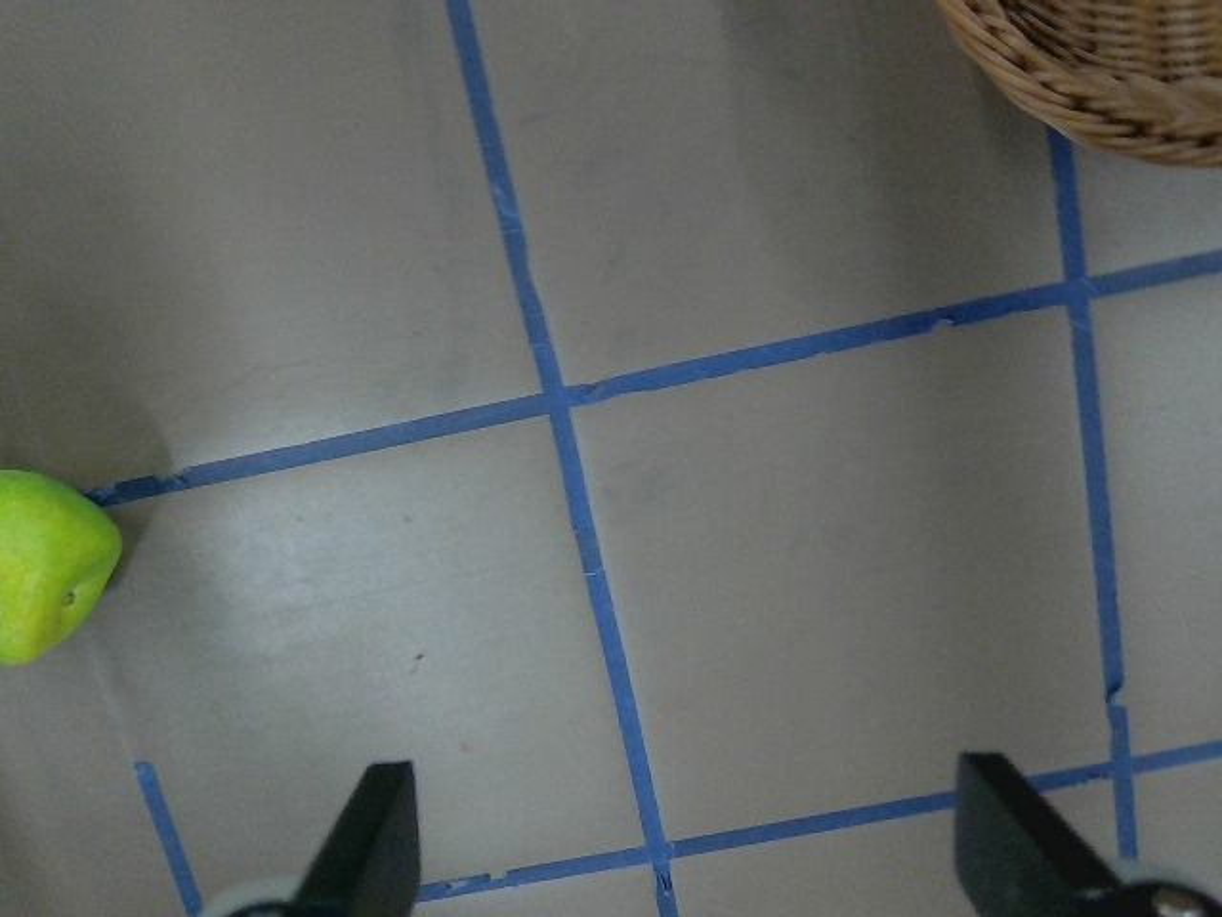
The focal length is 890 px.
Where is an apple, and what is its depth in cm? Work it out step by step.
Pixel: (62, 545)
Edge pixels: (61, 484), (61, 640)
Span in pixels = 640 - 484 = 156 px
True span ≈ 6.8 cm
Depth = focal length · true span / span in pixels = 890 · 6.8 / 156 = 38.8 cm
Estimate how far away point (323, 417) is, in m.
0.406
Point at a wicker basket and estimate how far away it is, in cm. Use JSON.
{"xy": [1121, 75], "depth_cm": 35.9}
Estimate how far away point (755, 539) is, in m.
0.418
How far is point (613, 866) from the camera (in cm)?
45.9
